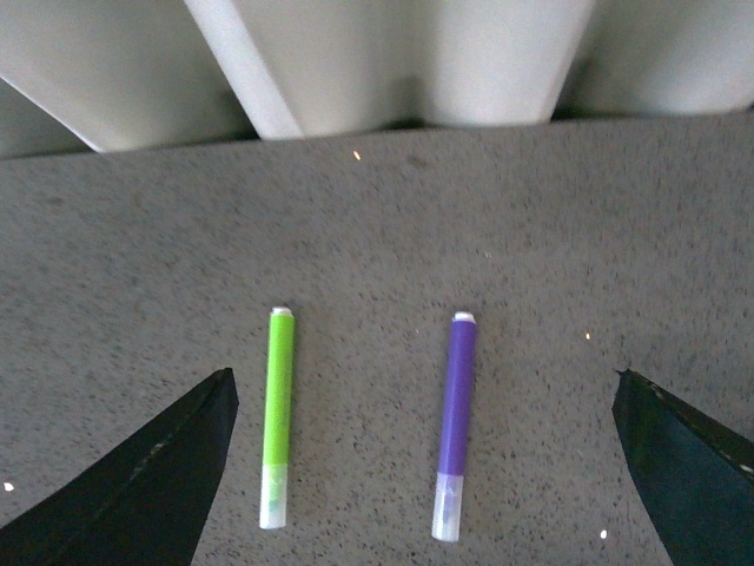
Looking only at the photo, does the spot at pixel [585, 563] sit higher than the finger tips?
no
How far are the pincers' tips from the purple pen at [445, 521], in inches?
7.7 inches
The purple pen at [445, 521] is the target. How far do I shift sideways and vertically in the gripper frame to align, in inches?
1.2 inches right; 6.8 inches down
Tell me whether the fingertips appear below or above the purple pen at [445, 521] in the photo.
above
